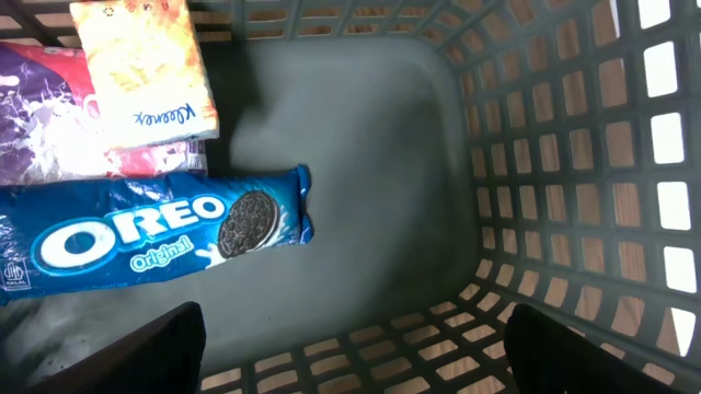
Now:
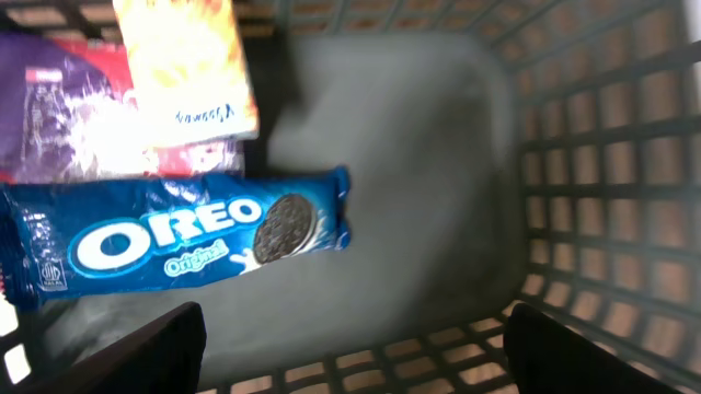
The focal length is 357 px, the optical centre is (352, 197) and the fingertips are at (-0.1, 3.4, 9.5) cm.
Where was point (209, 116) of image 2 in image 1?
[170, 117]
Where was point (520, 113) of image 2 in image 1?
[465, 112]
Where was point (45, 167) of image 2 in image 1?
[4, 170]
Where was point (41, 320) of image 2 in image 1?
[2, 325]
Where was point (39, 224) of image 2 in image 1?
[1, 225]
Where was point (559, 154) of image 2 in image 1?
[499, 148]
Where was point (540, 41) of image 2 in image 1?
[478, 45]
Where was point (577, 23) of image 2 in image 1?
[508, 29]
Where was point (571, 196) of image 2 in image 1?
[511, 185]
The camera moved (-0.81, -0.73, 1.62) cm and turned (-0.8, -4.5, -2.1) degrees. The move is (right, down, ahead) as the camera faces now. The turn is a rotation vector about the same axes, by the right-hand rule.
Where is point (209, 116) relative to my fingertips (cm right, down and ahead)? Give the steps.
In image 1: (170, 117)
Lens distortion: small
With the camera's turn undone = (170, 117) rotated by (0.8, 4.5, 2.1) degrees = (206, 109)
Disparity in y = 109 - 116 = -7 px, too small to triangulate
Depth ~ 16.6 cm
Right of the camera = (x - centre x) * depth / focal length = (209 - 352) * 16.6 / 357 = -6.6 cm
Down from the camera = (y - centre y) * depth / focal length = (116 - 197) * 16.6 / 357 = -3.8 cm
From the fingertips = (right, down, depth) - fingertips = (-6.6, -3.8, 16.6) - (-0.1, 3.4, 9.5) = (-6.5, -7.2, 7.1) cm
If I closed now, would that point be between the fingertips? no
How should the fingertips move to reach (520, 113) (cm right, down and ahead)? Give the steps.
In image 1: (465, 112)
Lens distortion: small, but the shift is too small to rely on once the turn is undone
Depth ~ 28.6 cm
Right of the camera ~ 13.6 cm
Down from the camera ~ -6.8 cm
From the fingertips = (right, down, depth) - fingertips = (13.6, -6.8, 28.6) - (-0.1, 3.4, 9.5) = (13.7, -10.2, 19.1) cm
If I closed now, would that point be between the fingertips? no
